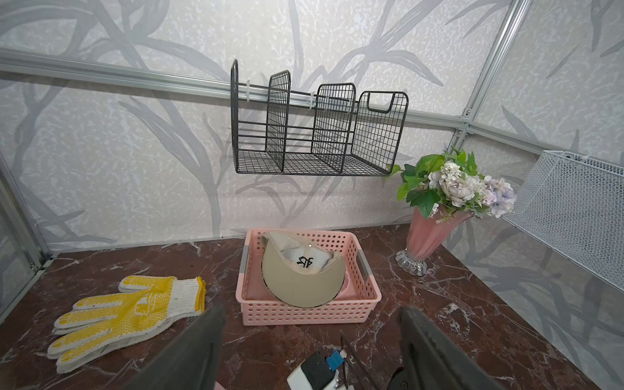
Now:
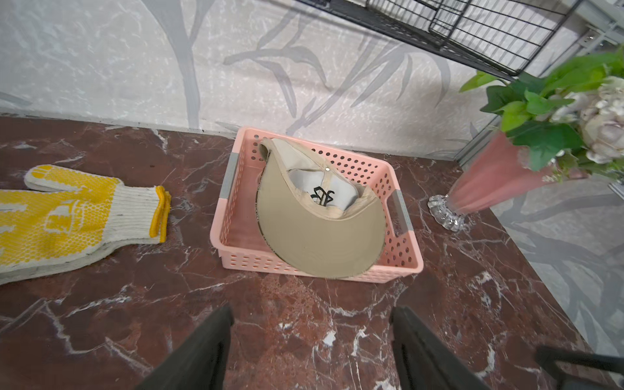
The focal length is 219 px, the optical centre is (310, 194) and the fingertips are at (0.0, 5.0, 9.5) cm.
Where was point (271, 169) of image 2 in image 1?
[269, 249]
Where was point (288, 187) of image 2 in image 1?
[281, 259]
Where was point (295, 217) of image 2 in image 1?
[286, 275]
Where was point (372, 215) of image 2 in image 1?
[338, 267]
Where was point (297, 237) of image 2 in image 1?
[288, 286]
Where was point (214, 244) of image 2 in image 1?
[238, 301]
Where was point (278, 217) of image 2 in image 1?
[277, 277]
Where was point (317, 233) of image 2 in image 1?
[302, 283]
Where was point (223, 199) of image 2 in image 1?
[242, 273]
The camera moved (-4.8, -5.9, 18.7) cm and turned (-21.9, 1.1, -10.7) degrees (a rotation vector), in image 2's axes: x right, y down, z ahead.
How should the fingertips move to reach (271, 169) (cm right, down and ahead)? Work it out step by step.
Match in image 1: (269, 249)
Lens distortion: small, but non-square pixels can throw off triangulation
Depth by eye ≈ 27.8 cm
Right of the camera ≈ -5.0 cm
Down from the camera ≈ -3.0 cm
From the fingertips = (right, down, depth) - fingertips = (-5.0, -3.0, 27.8) - (0.0, 5.0, 9.5) = (-5.0, -8.0, 18.3) cm
Is that point where the fingertips would close? no
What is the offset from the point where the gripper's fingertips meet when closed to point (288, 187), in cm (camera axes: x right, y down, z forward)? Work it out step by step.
Match in image 1: (281, 259)
Lens distortion: small, but non-square pixels can throw off triangulation
Depth by eye ≈ 29.1 cm
Right of the camera ≈ -3.0 cm
Down from the camera ≈ -0.8 cm
From the fingertips = (right, down, depth) - fingertips = (-3.0, -0.8, 29.1) - (0.0, 5.0, 9.5) = (-3.0, -5.8, 19.6) cm
Is that point where the fingertips would close? no
